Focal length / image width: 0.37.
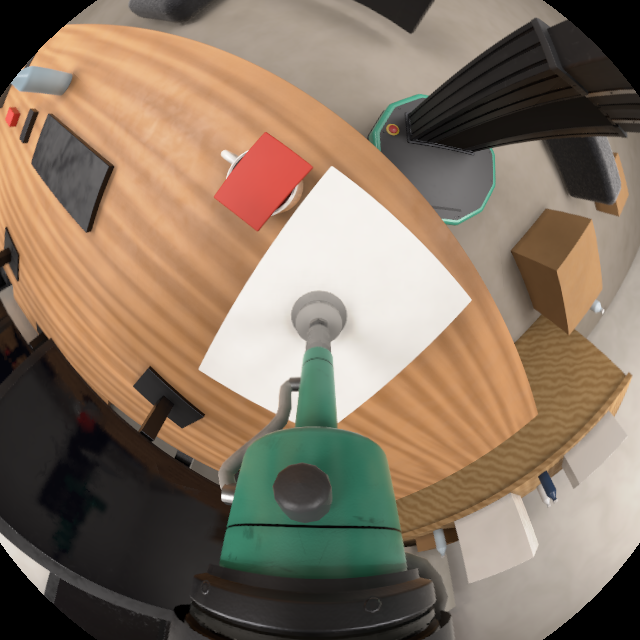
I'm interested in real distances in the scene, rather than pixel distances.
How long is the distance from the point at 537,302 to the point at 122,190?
198.6 centimetres

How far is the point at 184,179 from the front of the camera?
0.296 m

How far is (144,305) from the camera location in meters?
0.404

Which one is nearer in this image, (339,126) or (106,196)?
(339,126)

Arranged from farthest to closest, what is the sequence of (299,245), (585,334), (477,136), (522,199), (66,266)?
1. (585,334)
2. (522,199)
3. (477,136)
4. (66,266)
5. (299,245)

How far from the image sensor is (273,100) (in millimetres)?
241

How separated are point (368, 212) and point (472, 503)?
5.298 ft

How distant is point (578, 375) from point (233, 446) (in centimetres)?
182.1

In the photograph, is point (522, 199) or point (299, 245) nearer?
point (299, 245)

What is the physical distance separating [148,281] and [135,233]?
3.99 inches

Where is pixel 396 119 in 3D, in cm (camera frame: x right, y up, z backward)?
(27.2, 71.3, -59.0)

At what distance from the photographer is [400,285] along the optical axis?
17.4 centimetres

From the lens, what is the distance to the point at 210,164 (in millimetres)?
288

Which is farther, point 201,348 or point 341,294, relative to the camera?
point 201,348

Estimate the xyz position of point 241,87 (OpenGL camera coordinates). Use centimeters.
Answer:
(-12.3, 36.6, -22.4)

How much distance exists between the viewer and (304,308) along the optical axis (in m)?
0.169

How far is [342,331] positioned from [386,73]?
128.8 cm

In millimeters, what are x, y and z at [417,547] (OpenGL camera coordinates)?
(676, -1577, -977)

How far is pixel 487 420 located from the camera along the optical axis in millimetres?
582

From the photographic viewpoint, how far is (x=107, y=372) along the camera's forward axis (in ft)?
1.678

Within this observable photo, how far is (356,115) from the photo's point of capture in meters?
0.766

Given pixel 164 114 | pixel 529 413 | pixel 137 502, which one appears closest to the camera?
pixel 164 114

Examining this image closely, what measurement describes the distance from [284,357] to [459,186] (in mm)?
927
